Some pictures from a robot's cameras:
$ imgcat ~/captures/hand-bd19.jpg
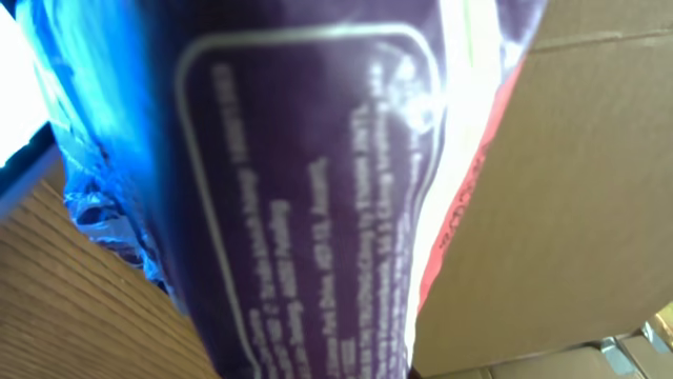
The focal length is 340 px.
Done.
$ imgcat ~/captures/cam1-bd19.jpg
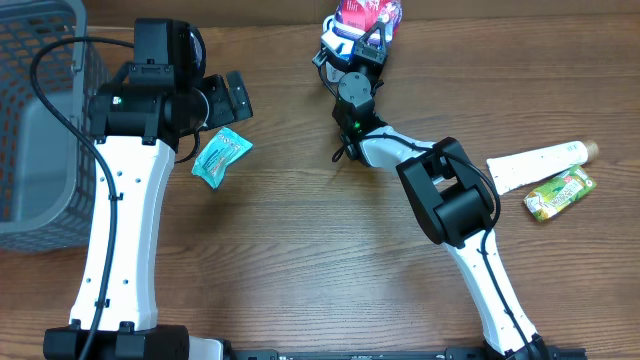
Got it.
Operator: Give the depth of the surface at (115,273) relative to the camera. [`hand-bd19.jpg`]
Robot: 0.249m
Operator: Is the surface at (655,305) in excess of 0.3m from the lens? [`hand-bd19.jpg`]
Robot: yes
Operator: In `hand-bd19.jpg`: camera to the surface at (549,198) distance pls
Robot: 0.335m
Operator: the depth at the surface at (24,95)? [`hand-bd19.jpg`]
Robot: 0.101m
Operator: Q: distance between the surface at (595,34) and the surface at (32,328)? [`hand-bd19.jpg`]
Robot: 0.374m
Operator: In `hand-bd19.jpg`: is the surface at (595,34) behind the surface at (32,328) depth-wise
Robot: yes
